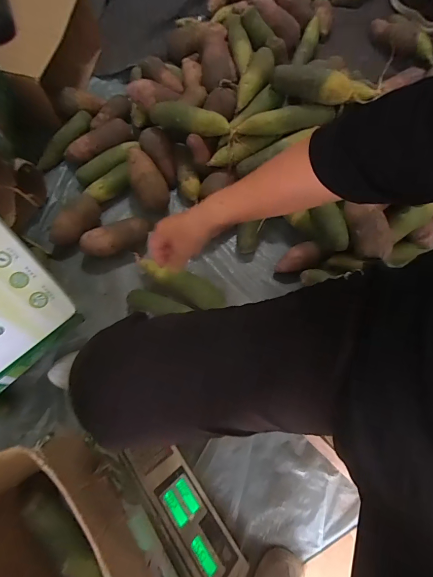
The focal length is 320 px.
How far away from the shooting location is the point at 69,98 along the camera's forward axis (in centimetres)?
85.1

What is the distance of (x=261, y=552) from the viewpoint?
1.957ft

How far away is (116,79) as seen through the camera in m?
0.963

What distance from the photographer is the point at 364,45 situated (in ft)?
3.586

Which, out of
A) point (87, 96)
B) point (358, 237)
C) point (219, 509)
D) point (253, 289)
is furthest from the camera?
point (87, 96)

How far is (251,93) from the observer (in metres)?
0.787

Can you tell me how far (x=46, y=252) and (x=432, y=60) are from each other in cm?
128.0

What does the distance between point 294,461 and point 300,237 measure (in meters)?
0.490

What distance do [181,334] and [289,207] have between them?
7.72 inches

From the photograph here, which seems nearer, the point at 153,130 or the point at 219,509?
the point at 219,509

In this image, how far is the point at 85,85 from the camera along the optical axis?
1005mm

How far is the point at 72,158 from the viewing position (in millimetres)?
828

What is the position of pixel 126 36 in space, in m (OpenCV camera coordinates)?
(-0.272, -0.762, 0.964)

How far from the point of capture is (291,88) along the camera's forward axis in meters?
0.728

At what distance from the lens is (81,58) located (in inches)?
37.99

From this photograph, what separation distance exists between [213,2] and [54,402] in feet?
4.138

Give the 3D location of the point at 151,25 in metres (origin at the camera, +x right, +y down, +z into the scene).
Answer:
(-0.199, -0.805, 0.975)

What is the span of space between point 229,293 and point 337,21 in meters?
1.020

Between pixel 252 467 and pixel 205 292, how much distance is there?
1.186ft

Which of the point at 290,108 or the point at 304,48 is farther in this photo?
the point at 304,48

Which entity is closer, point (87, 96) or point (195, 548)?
point (195, 548)

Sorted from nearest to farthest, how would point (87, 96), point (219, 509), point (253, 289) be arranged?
point (219, 509) → point (253, 289) → point (87, 96)

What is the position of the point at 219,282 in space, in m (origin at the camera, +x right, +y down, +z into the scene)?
(0.008, -0.015, 0.746)
